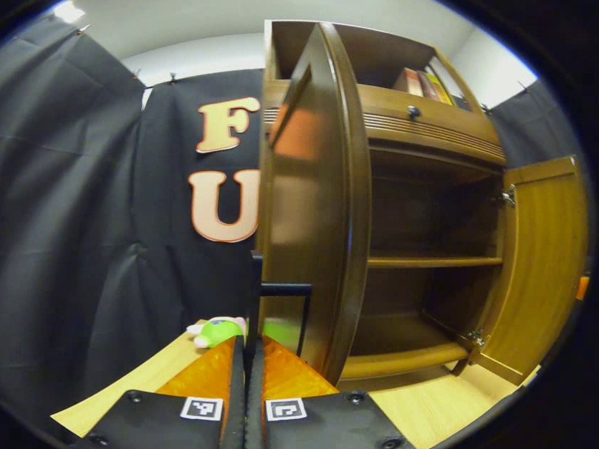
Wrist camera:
1. What's the distance from my viewpoint to the cabinet at column 422, row 134?
37.7 cm.
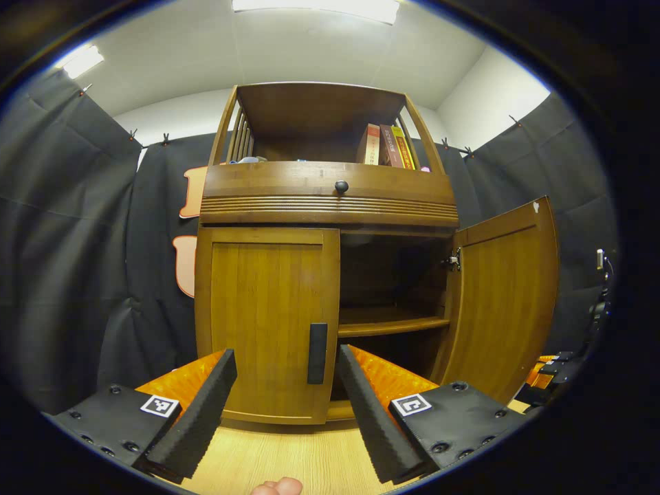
2. What's the distance from my viewpoint to the cabinet at column 328, row 199?
42.5 cm.
